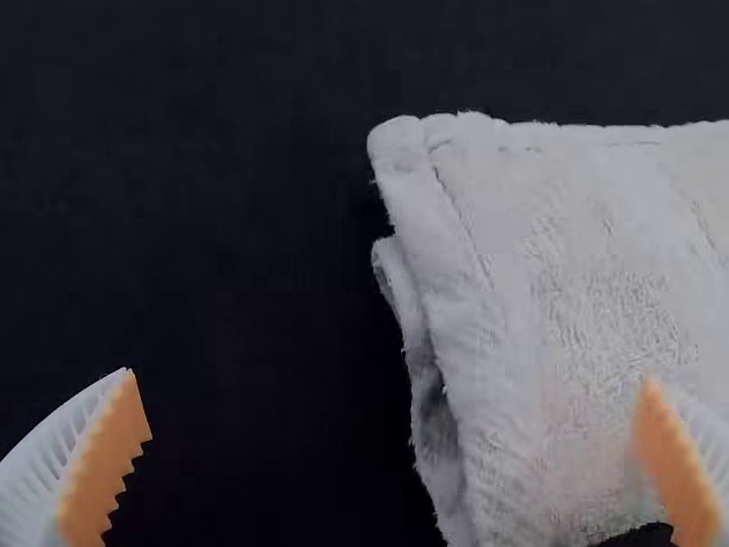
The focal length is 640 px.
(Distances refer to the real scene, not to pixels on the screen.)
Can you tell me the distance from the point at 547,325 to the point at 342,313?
50 mm

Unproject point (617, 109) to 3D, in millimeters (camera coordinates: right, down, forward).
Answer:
(81, -53, 185)

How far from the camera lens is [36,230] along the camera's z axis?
15.1 centimetres

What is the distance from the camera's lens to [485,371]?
119mm

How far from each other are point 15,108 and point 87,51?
0.029 meters

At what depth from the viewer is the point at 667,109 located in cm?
18.9

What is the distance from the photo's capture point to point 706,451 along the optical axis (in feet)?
0.302

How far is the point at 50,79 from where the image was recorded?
0.166 m

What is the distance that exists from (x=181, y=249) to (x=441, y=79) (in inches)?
3.50

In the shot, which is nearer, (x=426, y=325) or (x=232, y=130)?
(x=426, y=325)

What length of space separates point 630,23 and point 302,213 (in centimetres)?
14.4

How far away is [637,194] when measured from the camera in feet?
0.476

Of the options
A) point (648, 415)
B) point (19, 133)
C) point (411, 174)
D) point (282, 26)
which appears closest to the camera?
point (648, 415)

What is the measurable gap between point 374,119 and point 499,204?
0.053 meters

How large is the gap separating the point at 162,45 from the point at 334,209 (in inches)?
3.04

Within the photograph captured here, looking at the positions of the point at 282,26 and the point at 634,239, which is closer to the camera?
the point at 634,239

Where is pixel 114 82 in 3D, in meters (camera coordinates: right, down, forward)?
(-0.075, -0.057, 0.168)

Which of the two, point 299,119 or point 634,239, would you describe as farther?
point 299,119

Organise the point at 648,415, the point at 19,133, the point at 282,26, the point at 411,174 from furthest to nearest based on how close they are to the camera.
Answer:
the point at 282,26, the point at 19,133, the point at 411,174, the point at 648,415

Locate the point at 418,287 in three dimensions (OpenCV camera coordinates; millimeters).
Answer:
(11, 3, 129)

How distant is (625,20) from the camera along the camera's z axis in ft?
0.663

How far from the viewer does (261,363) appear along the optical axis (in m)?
0.147

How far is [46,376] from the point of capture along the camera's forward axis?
0.456 ft
